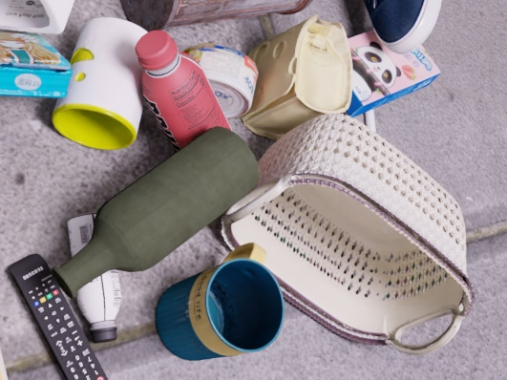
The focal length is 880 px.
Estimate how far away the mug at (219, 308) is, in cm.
82.7
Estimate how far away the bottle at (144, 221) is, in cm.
78.9
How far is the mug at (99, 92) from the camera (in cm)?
86.2
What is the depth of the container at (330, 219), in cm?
89.1
